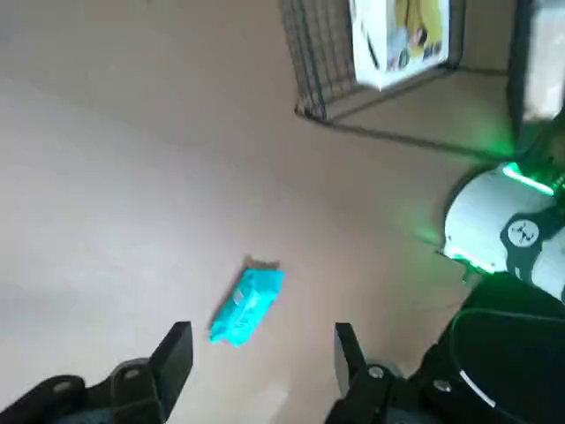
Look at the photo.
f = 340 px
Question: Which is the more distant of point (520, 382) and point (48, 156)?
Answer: Point (520, 382)

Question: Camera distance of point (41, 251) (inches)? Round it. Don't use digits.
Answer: Thirteen inches

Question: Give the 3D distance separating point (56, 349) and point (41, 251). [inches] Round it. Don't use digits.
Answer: Five inches

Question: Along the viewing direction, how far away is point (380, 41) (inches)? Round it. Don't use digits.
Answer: Twelve inches

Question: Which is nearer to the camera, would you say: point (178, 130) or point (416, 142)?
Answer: Point (178, 130)

